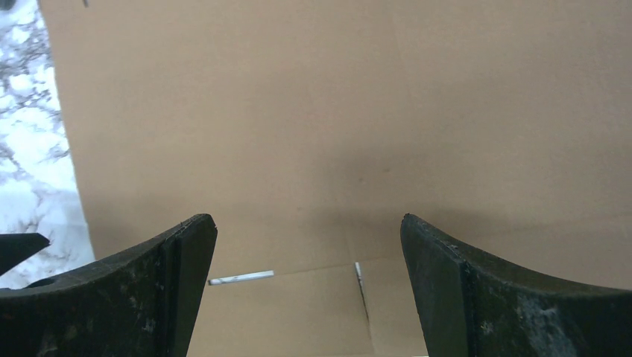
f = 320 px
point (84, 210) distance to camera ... 30.2 cm
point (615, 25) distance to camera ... 15.4 cm
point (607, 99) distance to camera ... 15.7 cm
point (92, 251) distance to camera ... 30.3 cm
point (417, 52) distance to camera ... 18.7 cm
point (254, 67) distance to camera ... 22.7 cm
